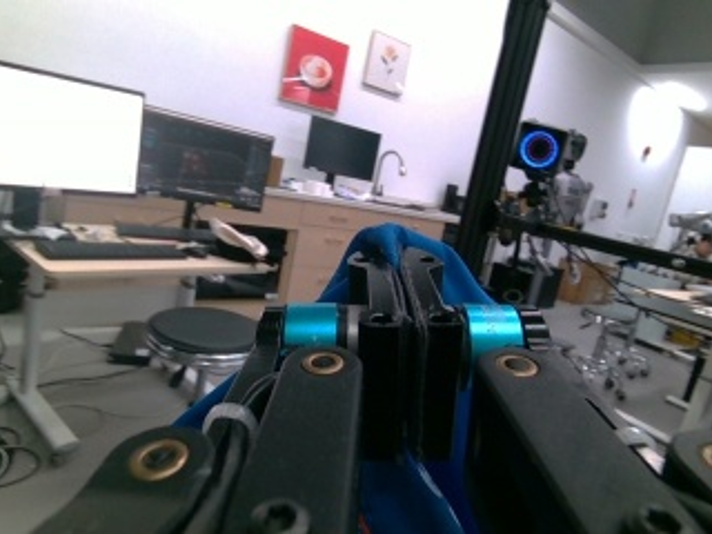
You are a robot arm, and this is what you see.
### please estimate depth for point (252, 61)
2976 mm

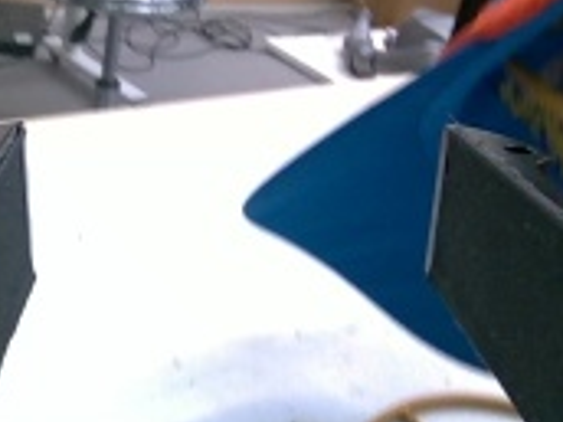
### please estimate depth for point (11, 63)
2059 mm

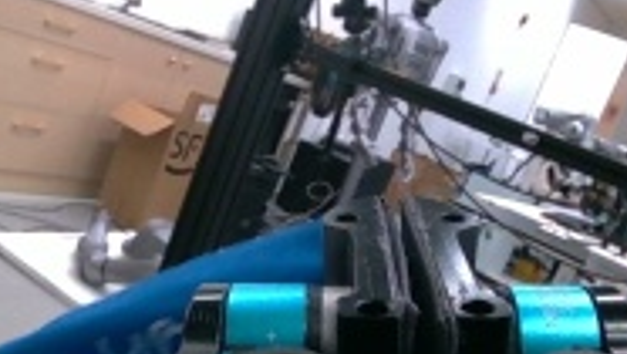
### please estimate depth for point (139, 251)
2506 mm

